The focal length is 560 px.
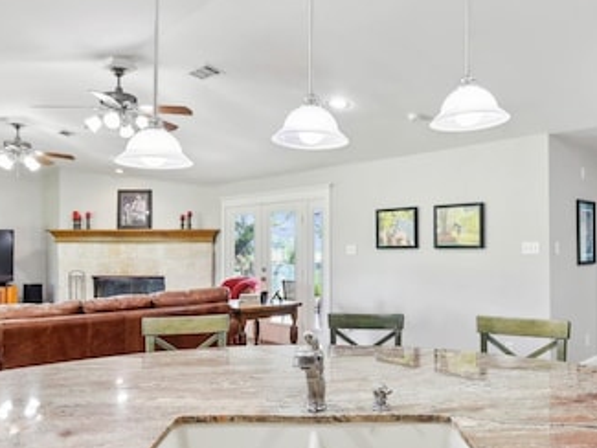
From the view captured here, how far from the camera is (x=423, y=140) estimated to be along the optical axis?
5.77 metres

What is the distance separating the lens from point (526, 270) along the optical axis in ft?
17.1

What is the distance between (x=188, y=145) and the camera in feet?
24.0

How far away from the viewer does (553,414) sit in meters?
1.40

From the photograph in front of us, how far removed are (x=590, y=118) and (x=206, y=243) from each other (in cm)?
611

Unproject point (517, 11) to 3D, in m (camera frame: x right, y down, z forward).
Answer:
(1.31, -1.26, 3.43)

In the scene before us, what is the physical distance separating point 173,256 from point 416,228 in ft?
14.6

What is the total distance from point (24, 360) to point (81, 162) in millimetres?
5213

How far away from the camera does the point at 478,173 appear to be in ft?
18.5

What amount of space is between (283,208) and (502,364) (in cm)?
610

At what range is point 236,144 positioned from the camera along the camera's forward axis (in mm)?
6881

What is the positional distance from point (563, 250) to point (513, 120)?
4.36 feet

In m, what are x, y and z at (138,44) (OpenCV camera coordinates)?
(-1.14, -1.27, 4.19)

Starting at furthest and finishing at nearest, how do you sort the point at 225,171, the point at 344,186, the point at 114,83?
1. the point at 225,171
2. the point at 344,186
3. the point at 114,83

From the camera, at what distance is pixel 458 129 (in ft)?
6.90

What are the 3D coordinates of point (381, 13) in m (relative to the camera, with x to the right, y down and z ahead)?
(0.52, -1.31, 3.63)

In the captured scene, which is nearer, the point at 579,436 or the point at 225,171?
the point at 579,436

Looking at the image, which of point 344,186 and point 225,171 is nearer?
point 344,186

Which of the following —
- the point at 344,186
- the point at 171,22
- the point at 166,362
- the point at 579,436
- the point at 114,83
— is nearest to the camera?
the point at 579,436

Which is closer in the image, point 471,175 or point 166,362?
point 166,362

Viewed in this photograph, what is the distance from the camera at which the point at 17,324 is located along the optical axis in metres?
3.95

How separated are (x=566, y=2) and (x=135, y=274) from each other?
733 centimetres

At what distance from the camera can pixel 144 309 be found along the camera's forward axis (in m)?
4.71
